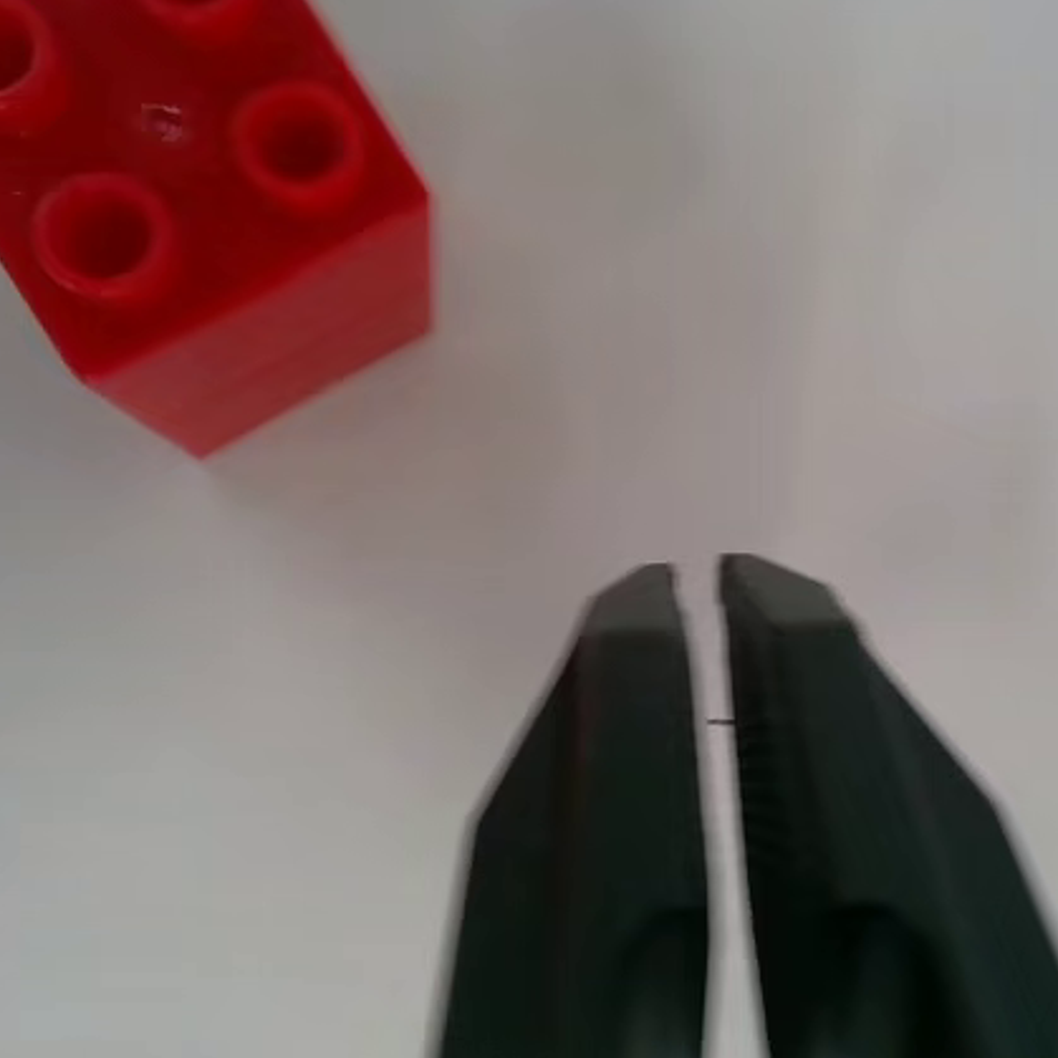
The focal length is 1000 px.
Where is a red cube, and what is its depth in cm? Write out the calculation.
Pixel: (147, 122)
Edges: (8, 270), (342, 57)
Span in pixels = √((342 - 8)² + (270 - 57)²) = 396 px
True span ≈ 3.6 cm
Depth = focal length × true span / span in pixels = 1000 × 3.6 / 396 = 9.1 cm
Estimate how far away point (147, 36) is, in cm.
9.1
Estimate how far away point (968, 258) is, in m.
0.143
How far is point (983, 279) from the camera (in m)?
0.143
